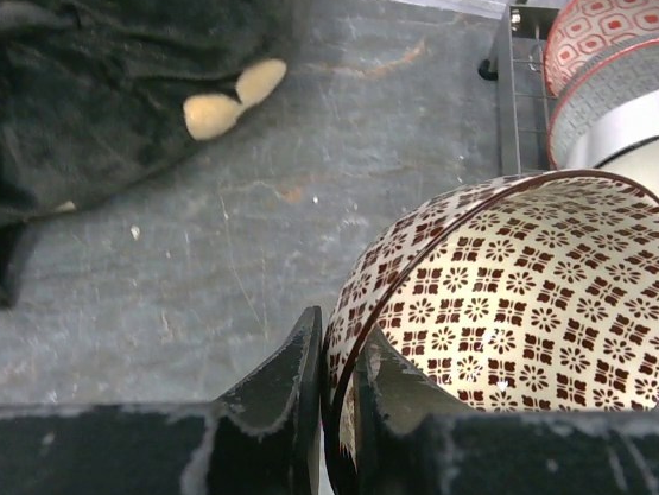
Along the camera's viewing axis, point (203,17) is 11.7 inches out.
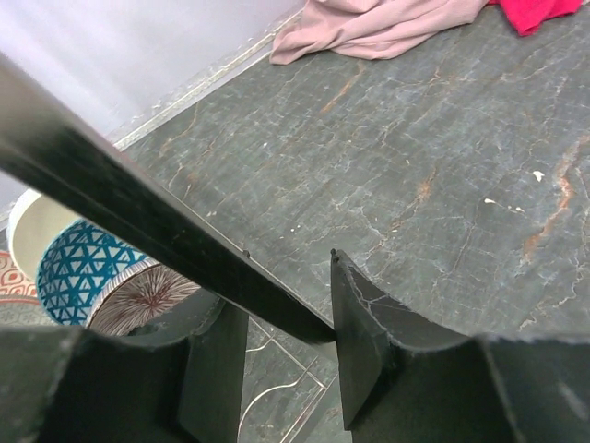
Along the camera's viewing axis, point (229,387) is 3.6 inches out.
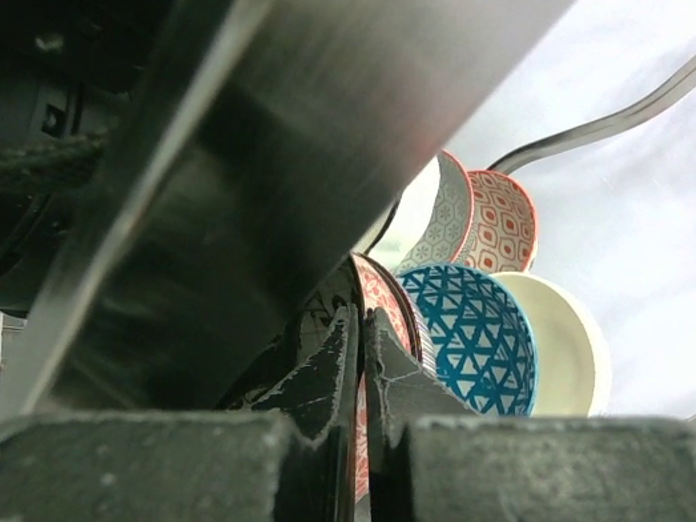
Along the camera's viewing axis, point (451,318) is 10.8 inches out.
